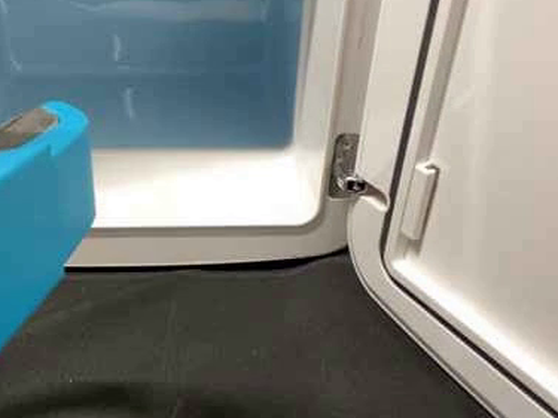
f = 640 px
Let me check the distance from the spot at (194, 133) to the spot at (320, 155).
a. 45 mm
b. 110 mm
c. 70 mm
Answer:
b. 110 mm
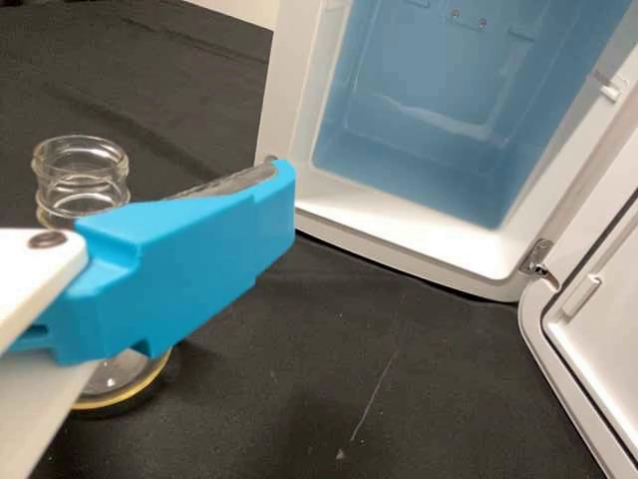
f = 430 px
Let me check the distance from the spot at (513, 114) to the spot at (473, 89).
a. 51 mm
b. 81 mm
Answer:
a. 51 mm
